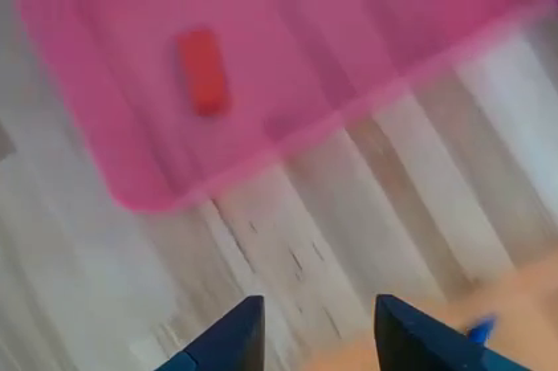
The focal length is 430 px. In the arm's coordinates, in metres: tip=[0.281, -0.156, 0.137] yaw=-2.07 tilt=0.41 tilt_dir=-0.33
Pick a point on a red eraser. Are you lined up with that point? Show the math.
Red eraser: pixel (200, 57)
Where the gripper would land: (321, 281)
Error right in the picture ≈ -0.070 m
Error up in the picture ≈ 0.131 m
Picture right, in the arm's axes = (cos(yaw), sin(yaw)) = (cos(-2.07), sin(-2.07)) = (-0.479, -0.878)
Picture up, in the arm's axes = (-sin(yaw), cos(yaw)) = (0.878, -0.479)
Move = error right * picture right + error up * picture up = -0.070 * (-0.479, -0.878) + 0.131 * (0.878, -0.479) = (0.149, -0.001) m
Goal = tip + move = (0.281, -0.156) + (0.149, -0.001) = (0.430, -0.157) m
Distance to move = sqrt(0.149^2 + (-0.001)^2) = 0.149 m
Lined up (within 0.02 m)? 0.149 >= 0.02, so no
